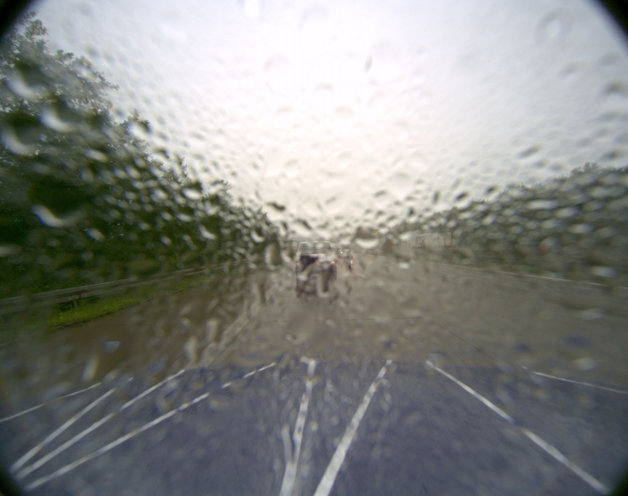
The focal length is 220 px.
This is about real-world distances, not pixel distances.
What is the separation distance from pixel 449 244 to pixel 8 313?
151 feet

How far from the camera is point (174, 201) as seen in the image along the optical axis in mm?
16455

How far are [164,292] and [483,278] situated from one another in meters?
13.9

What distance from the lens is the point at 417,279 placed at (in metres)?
10.5

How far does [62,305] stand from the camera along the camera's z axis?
16.9ft

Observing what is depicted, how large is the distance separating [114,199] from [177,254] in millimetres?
5529

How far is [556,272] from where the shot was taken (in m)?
10.1

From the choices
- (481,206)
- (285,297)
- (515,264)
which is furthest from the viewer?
(481,206)

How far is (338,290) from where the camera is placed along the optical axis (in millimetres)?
8388

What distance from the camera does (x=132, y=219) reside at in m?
11.2

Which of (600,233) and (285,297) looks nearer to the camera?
(285,297)

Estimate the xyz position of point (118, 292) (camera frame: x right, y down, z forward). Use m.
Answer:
(-5.94, 1.27, 6.66)

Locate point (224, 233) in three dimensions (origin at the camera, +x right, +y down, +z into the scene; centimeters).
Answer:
(-976, -181, 2381)

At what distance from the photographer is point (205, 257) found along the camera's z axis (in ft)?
68.4

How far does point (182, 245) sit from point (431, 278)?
17.2m

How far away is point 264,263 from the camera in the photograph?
2361cm

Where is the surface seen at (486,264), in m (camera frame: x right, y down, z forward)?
(11.00, 0.91, 14.19)

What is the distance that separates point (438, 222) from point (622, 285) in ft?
223

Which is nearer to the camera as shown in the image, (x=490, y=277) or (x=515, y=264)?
(x=490, y=277)

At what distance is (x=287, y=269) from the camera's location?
1711 centimetres

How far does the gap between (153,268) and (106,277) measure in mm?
4267

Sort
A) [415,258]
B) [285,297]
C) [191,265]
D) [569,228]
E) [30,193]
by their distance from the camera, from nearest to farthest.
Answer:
[285,297], [30,193], [191,265], [415,258], [569,228]

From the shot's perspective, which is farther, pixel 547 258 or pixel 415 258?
pixel 415 258
